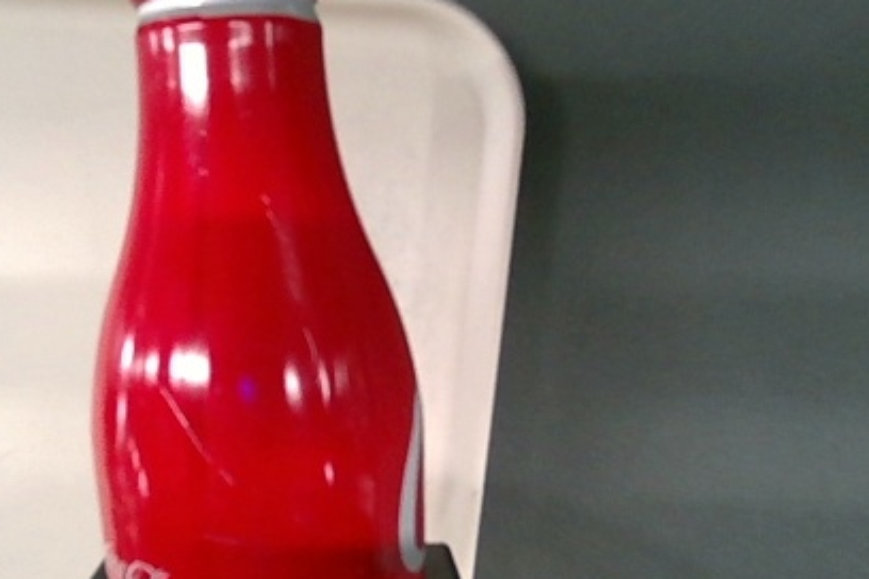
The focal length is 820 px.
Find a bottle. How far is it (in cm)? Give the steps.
Position in the image: (258, 411)
Edges: (103, 335), (404, 330)
Size in the image = sqrt((404 - 103)^2 + (335 - 330)^2) = 301 px
Actual size ≈ 4.2 cm
Depth = focal length * actual size / size in the image = 820 * 4.2 / 301 = 11.4 cm
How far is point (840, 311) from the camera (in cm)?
22.9
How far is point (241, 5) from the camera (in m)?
0.10
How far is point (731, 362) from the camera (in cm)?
23.4
